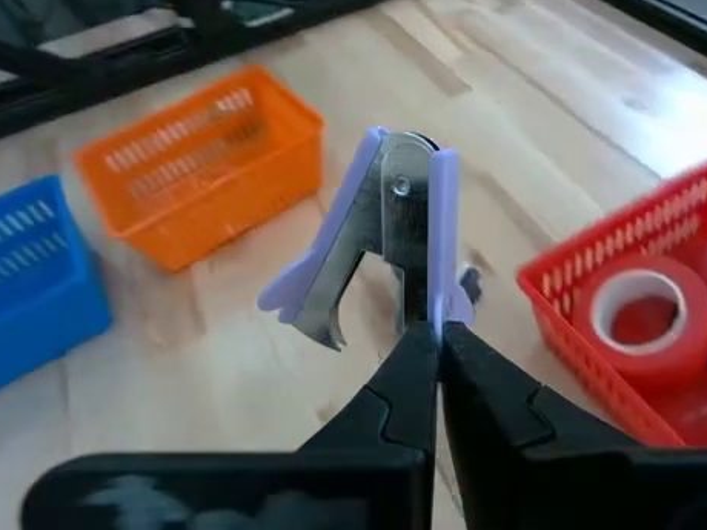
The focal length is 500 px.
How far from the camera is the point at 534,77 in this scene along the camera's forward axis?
41.5 centimetres

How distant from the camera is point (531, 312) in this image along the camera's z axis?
0.280 metres

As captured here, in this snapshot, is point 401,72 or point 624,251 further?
point 401,72

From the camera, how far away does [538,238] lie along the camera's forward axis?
311 millimetres

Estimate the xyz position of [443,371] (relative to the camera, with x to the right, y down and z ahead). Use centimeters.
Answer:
(1.6, 1.9, 8.9)

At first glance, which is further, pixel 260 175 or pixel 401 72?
pixel 401 72

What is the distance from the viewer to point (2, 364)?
0.306 meters

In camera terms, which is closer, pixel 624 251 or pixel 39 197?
pixel 624 251

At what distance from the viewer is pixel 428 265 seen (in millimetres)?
116

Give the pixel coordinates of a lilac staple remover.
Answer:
(389, 221)

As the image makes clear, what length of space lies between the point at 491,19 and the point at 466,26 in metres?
0.027

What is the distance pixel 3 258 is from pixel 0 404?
0.105 meters

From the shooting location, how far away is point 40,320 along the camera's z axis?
293 millimetres

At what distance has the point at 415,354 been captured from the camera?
87mm

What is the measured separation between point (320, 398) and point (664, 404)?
0.176 m

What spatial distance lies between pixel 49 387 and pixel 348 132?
274 millimetres

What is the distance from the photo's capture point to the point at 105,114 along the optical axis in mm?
506

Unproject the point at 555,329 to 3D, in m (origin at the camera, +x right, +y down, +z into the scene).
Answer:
(0.097, 0.031, 0.233)
